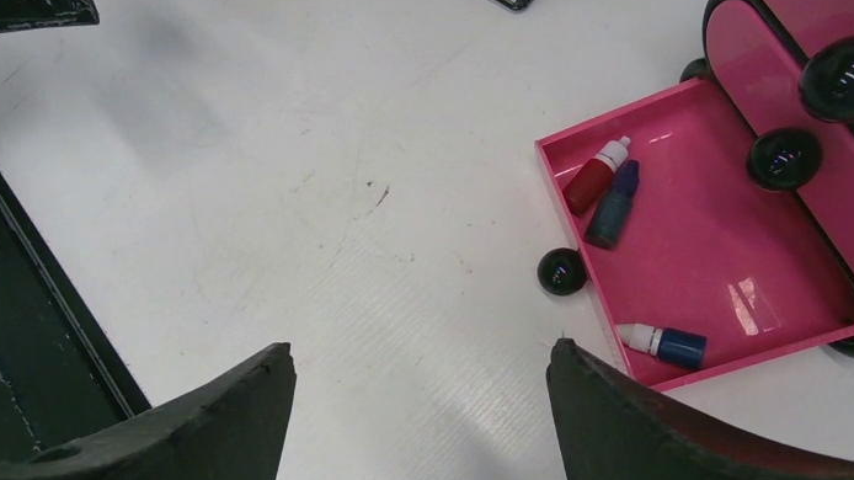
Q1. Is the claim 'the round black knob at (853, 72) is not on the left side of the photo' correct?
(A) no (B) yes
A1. (B) yes

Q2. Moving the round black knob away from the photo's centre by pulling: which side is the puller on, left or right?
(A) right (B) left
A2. (A) right

